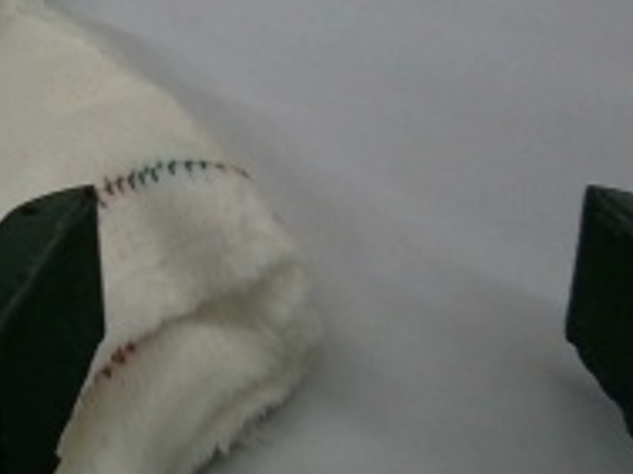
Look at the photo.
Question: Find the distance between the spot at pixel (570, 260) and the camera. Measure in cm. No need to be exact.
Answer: 13

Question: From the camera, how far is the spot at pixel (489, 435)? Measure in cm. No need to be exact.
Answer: 12

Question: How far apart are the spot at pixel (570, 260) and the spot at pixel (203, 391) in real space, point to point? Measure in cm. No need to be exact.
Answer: 7

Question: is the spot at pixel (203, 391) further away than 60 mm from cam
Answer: yes

